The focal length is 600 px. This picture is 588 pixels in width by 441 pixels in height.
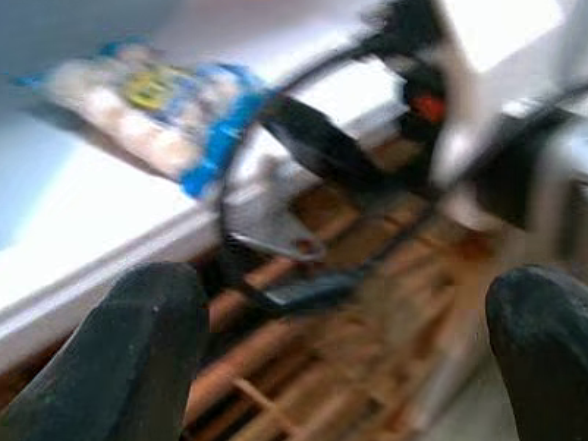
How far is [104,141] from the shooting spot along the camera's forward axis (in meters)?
0.315

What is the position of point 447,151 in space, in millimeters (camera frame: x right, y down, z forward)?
(54, -24, 210)

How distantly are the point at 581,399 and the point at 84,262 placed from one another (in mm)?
227

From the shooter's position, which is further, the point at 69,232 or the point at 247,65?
the point at 247,65

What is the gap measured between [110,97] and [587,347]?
0.281 m

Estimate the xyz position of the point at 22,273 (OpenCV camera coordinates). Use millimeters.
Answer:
(-114, 22, 250)

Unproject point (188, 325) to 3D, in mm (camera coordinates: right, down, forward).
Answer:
(-15, 16, 88)

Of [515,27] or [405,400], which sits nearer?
[515,27]

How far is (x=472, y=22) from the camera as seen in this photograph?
0.580ft

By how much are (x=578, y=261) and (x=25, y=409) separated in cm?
17.7

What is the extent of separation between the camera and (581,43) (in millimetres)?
343

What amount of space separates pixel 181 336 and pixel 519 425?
0.052 metres

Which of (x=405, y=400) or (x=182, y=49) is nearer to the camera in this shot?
(x=182, y=49)

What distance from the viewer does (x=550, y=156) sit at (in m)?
0.190

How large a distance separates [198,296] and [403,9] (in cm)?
12.4

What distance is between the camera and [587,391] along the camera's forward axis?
68 mm

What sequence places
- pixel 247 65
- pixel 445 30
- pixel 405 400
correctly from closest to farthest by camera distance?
pixel 445 30, pixel 247 65, pixel 405 400

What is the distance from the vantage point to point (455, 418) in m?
0.944

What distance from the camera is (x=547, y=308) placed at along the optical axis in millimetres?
82

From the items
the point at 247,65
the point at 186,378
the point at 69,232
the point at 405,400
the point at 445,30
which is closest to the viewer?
the point at 186,378

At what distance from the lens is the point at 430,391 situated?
0.811 meters

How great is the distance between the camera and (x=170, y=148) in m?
0.300

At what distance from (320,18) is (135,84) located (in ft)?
0.602
